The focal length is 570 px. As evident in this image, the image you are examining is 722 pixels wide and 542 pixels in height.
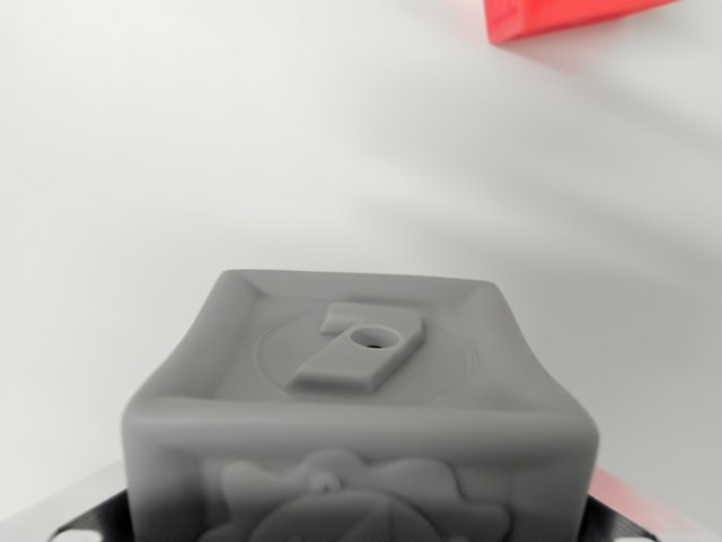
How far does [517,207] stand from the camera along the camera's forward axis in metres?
0.243

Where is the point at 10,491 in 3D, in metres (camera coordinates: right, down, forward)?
(-0.177, 0.108, 0.284)

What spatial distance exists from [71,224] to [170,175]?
49 mm

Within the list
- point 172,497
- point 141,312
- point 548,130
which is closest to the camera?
point 172,497

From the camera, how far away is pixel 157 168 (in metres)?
0.239

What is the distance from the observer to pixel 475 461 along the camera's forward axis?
7.2 centimetres

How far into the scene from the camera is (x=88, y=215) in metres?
0.245

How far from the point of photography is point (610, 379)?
0.266 meters

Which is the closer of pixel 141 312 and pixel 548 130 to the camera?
pixel 548 130

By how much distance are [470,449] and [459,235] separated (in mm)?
182

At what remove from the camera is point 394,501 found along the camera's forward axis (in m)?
0.072

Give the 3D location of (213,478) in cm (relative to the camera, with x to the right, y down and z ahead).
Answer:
(-1.9, 2.6, 7.1)

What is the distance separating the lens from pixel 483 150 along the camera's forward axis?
0.237 metres

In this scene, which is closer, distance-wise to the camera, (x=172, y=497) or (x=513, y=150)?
(x=172, y=497)

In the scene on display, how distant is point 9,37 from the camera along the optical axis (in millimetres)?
225

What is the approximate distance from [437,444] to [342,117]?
184 millimetres

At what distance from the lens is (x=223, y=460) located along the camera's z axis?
70 millimetres

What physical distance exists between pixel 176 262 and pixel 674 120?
21.6 centimetres

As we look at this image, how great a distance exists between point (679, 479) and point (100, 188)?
0.300 meters

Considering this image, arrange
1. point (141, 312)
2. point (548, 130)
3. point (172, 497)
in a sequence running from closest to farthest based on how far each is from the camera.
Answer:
point (172, 497) → point (548, 130) → point (141, 312)

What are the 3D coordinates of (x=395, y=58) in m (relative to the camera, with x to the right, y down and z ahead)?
(0.010, -0.085, 0.226)

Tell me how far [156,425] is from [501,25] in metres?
0.182
